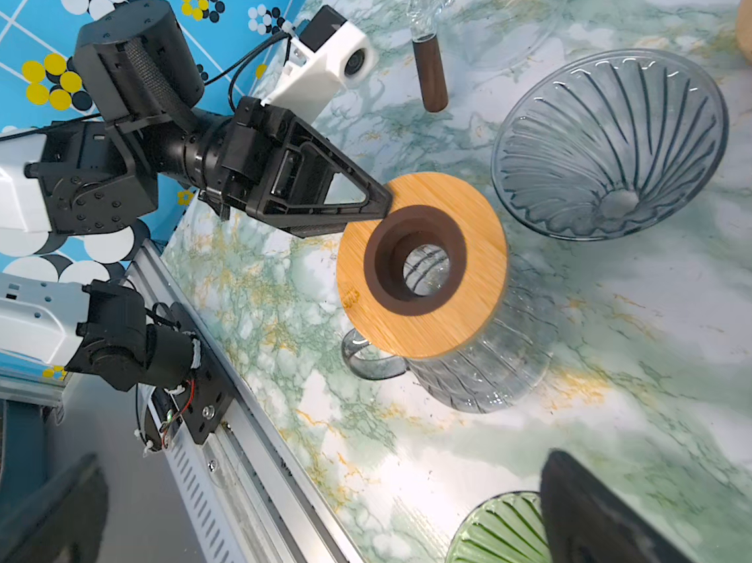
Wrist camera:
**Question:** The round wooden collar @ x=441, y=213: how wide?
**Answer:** ~10.1 centimetres

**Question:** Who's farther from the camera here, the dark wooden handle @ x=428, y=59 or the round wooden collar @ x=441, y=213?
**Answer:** The dark wooden handle

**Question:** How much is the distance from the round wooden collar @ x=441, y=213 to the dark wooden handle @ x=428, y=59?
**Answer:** ~16.9 centimetres

